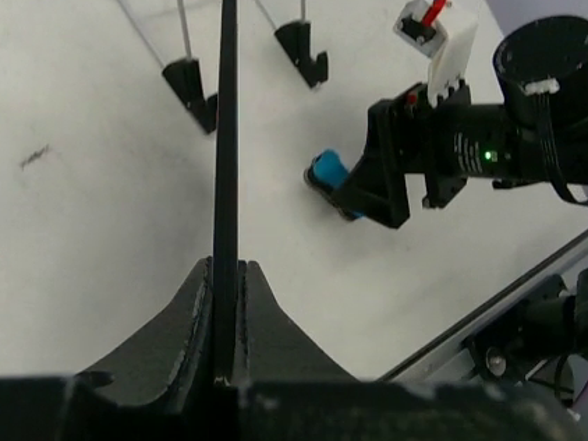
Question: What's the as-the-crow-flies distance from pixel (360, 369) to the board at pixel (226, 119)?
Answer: Somewhere around 40 centimetres.

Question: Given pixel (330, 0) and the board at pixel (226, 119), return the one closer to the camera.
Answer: The board at pixel (226, 119) is nearer.

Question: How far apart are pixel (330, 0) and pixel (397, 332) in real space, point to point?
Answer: Around 38 centimetres.

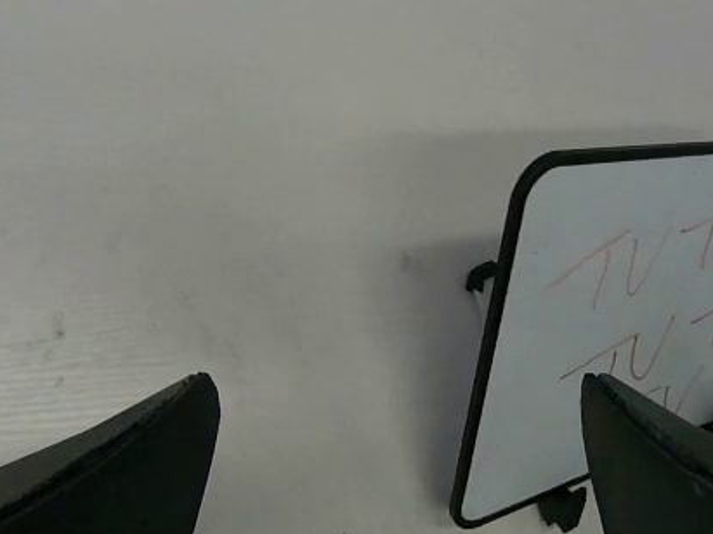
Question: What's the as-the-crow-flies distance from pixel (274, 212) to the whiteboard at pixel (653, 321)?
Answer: Somewhere around 22 centimetres.

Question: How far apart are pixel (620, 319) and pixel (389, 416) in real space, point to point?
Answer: Around 14 centimetres.

